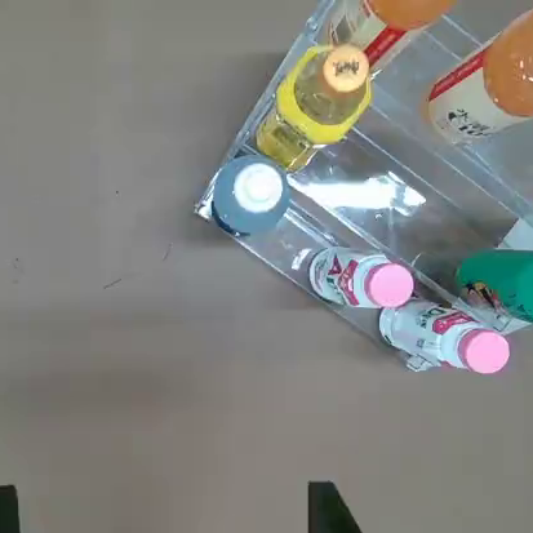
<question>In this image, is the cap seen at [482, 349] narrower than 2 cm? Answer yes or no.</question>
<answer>No</answer>
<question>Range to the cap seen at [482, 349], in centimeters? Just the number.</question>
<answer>44.6</answer>
